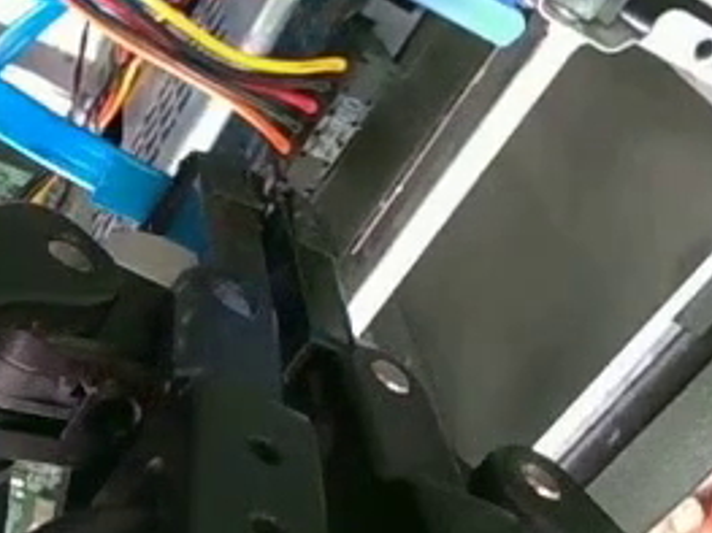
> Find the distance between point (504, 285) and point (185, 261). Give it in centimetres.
The distance is about 14.6 centimetres.
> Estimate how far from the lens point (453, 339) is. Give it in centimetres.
Close to 27.3 centimetres.
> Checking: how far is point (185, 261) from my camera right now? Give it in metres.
Maybe 0.125 metres.
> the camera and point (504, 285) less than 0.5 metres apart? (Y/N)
Y
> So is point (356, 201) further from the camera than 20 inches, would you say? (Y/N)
N
